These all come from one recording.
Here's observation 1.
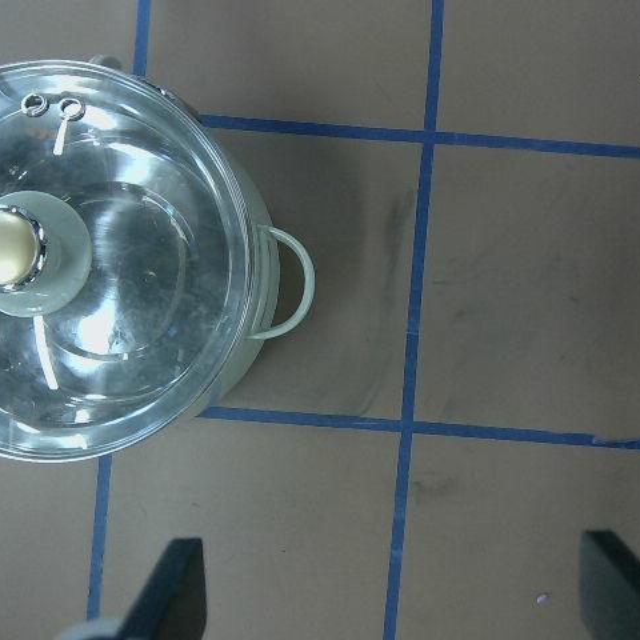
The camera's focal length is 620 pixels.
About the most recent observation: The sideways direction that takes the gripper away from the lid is right.
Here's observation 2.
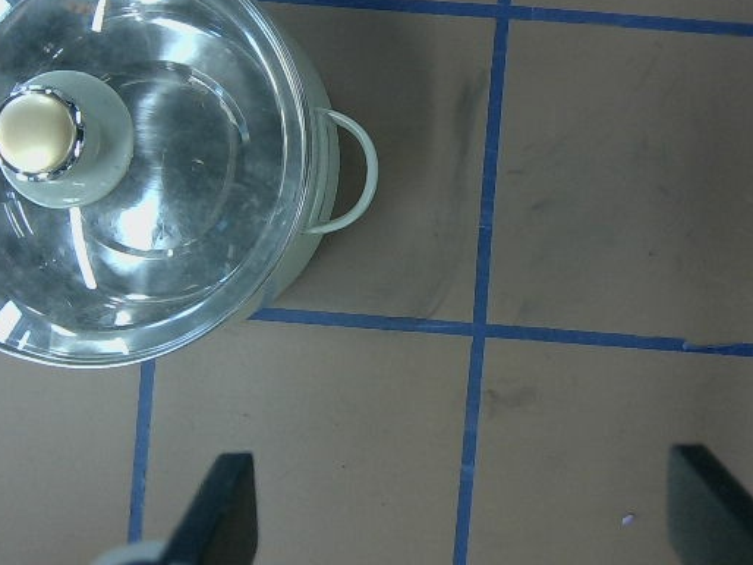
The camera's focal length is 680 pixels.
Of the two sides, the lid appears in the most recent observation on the left.
